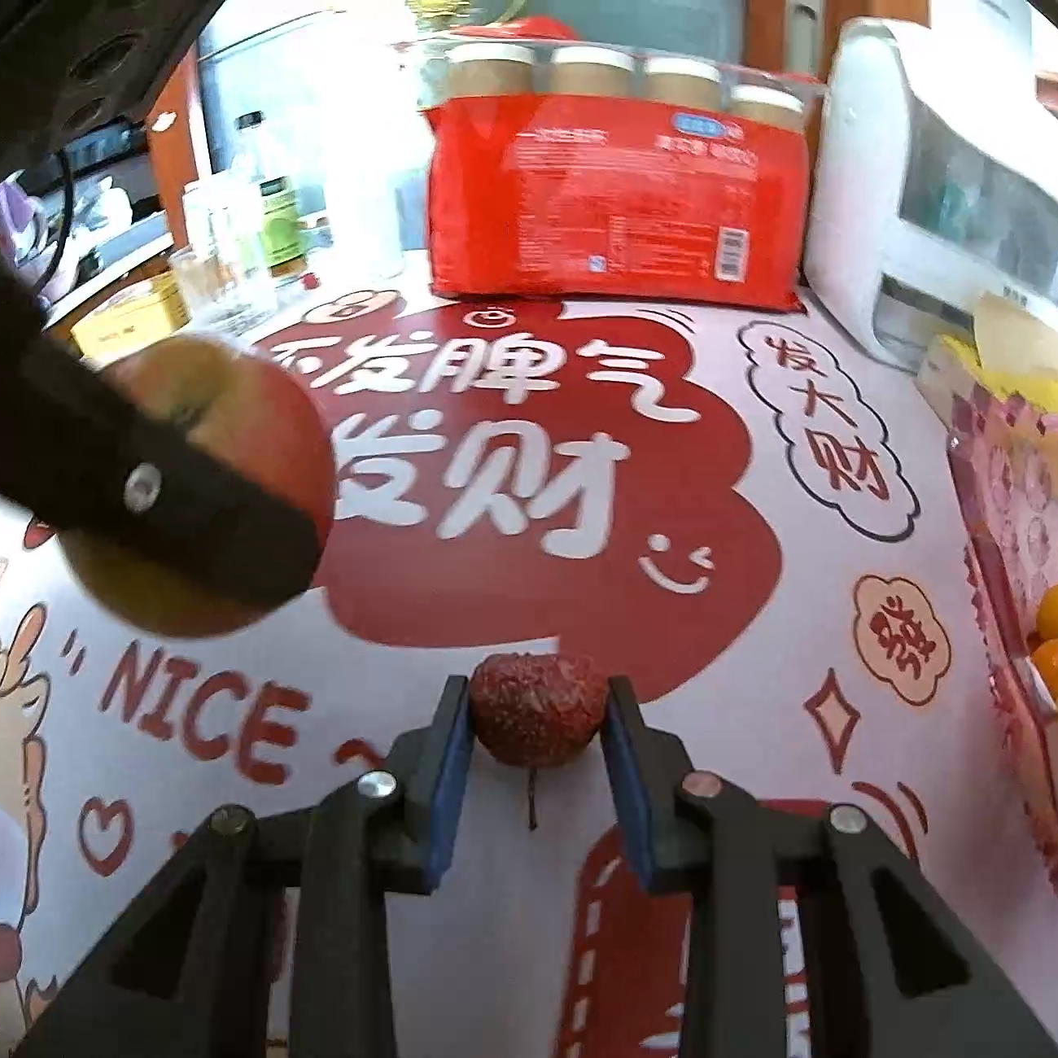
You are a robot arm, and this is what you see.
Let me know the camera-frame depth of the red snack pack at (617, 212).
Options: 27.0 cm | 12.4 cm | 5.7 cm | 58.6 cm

27.0 cm

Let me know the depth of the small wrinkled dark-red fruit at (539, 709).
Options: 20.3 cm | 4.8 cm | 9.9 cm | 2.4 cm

9.9 cm

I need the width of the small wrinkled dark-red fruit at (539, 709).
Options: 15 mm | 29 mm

29 mm

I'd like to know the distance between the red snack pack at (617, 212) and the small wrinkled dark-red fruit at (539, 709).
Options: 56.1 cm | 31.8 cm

31.8 cm

